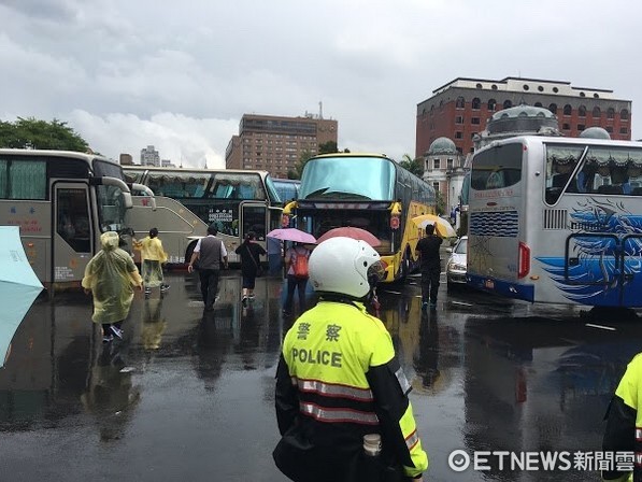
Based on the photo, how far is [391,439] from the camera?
242cm

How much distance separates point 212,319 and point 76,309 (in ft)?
10.6

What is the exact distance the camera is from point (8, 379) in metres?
7.11

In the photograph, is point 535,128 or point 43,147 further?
point 535,128

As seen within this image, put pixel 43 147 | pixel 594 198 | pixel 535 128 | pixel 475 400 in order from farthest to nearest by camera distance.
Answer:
pixel 535 128
pixel 43 147
pixel 594 198
pixel 475 400

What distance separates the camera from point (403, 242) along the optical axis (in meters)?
15.7

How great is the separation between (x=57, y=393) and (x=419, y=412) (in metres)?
4.04

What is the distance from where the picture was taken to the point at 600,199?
11.0 m

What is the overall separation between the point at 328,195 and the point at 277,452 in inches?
489

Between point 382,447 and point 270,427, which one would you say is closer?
point 382,447

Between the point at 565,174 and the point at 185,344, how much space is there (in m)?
7.53

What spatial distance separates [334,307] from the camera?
2.65 metres

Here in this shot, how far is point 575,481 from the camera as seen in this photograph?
4486 mm

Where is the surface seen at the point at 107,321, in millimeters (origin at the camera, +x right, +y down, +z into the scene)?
(-3200, 1198, 8675)

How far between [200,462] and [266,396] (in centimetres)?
183

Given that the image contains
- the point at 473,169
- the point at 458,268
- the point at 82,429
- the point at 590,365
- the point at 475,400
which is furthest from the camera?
the point at 458,268

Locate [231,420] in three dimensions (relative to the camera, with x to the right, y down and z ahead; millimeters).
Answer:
(-880, 1766, 5720)

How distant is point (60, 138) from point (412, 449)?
4777 centimetres

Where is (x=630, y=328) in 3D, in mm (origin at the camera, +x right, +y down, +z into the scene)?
(5907, 1672, 11057)

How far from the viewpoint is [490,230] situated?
39.9ft

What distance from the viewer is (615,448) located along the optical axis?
2454mm

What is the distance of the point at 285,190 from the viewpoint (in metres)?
31.8

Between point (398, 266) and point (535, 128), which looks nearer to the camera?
point (398, 266)
